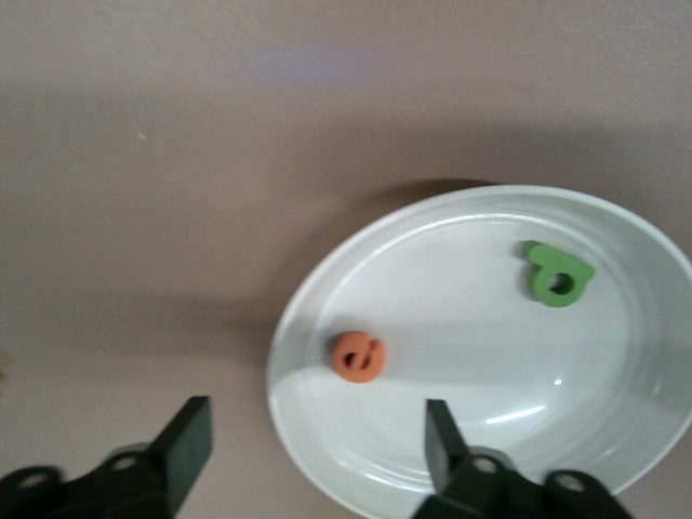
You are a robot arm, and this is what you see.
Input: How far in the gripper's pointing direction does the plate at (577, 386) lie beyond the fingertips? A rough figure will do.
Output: 5 centimetres
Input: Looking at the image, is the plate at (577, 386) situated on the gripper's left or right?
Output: right
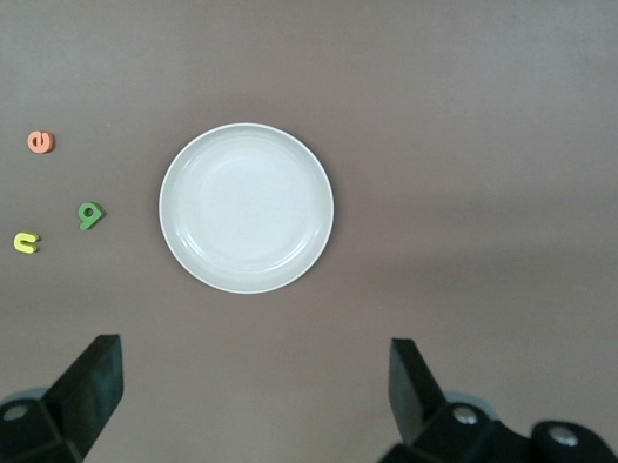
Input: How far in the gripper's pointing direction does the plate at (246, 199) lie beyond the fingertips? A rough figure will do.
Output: 38 centimetres
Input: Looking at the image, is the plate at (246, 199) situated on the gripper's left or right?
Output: left
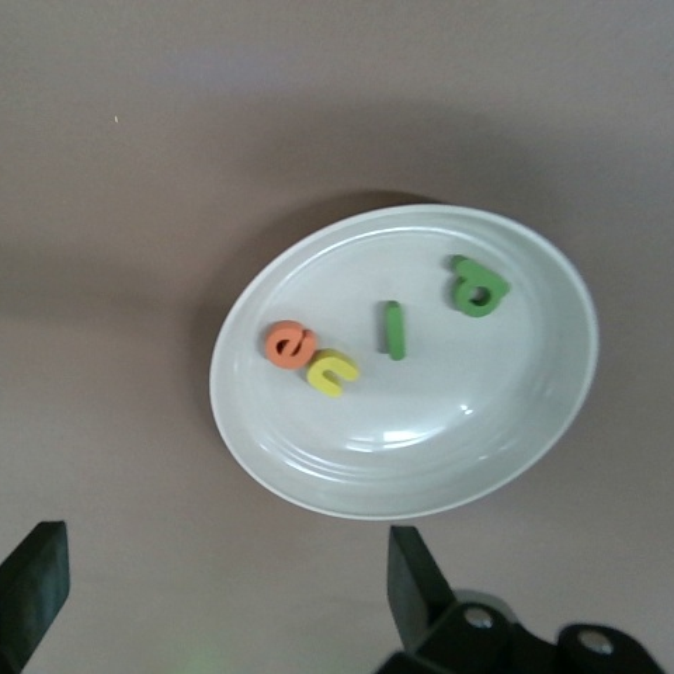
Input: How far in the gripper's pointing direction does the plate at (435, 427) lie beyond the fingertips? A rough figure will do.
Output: 16 centimetres
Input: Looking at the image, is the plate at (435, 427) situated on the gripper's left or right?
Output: right
